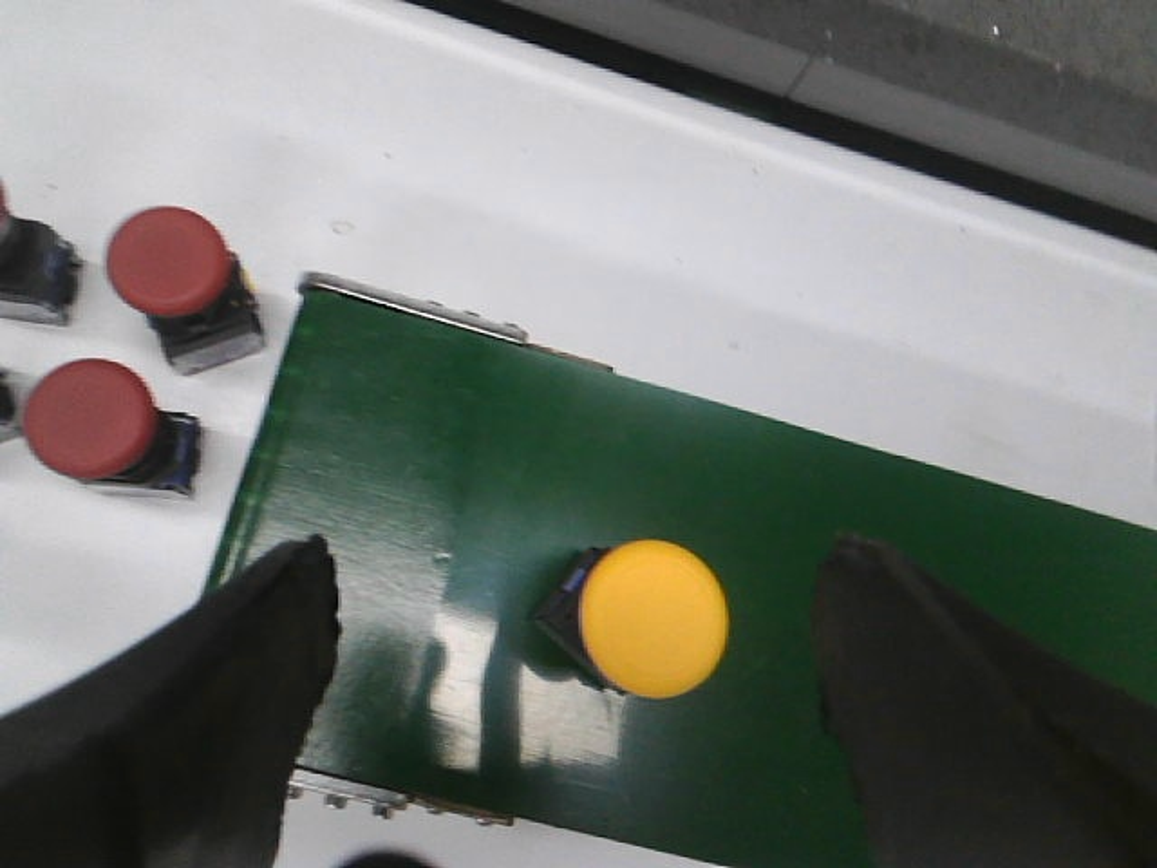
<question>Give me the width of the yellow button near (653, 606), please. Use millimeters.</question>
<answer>Looks like 35 millimeters.</answer>
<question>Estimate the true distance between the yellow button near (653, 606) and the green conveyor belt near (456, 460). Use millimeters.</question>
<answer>Roughly 111 millimeters.</answer>
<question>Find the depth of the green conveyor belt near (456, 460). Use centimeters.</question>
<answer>Its depth is about 29.6 centimeters.</answer>
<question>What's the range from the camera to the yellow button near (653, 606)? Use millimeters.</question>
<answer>The yellow button near (653, 606) sits about 206 millimeters away.</answer>
